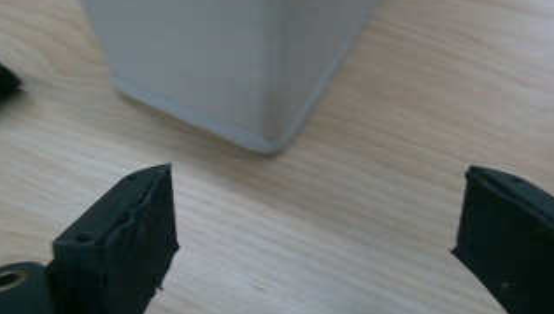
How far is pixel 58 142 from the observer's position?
0.592 ft

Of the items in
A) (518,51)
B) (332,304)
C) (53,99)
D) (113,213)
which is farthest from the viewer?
(518,51)

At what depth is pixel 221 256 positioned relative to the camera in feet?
0.488

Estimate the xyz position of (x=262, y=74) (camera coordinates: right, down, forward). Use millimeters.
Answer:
(-6, -31, 144)

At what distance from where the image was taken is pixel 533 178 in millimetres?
172

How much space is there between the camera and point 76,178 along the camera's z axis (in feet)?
0.556

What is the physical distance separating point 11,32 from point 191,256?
7.36 inches

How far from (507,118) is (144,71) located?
7.08 inches

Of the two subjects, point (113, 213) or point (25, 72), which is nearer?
point (113, 213)

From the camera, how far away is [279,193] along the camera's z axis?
0.165 m

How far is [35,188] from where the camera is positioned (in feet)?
0.545

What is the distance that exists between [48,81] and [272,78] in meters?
0.134

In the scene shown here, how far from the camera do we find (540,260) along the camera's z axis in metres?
0.071

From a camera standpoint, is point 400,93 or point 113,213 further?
point 400,93

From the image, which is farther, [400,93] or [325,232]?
[400,93]

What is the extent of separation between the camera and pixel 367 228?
156mm

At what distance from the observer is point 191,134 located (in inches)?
7.22

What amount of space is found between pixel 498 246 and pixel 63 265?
0.086m

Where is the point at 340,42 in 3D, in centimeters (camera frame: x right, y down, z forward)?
(3.5, -6.2, 20.9)

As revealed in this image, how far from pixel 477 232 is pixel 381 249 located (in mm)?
66

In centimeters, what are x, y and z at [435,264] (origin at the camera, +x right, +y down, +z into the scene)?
(6.2, 4.2, 14.7)

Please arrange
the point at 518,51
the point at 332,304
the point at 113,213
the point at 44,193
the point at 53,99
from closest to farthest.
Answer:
the point at 113,213 < the point at 332,304 < the point at 44,193 < the point at 53,99 < the point at 518,51

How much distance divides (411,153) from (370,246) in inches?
2.08
